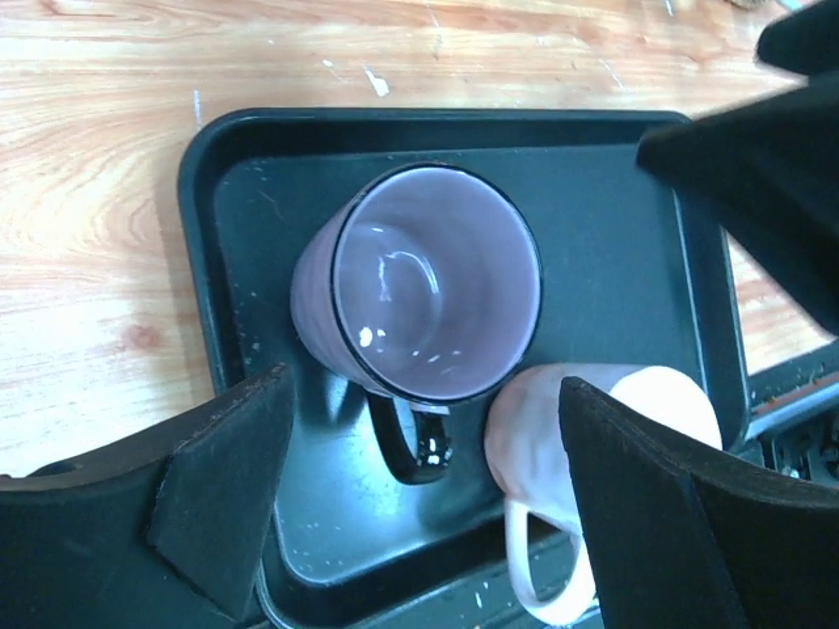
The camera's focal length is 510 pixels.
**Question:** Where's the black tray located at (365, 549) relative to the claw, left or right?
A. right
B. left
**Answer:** B. left

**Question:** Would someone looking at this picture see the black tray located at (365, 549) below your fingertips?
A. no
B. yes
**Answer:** B. yes

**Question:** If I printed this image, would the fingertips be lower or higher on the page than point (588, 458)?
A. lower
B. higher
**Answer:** B. higher

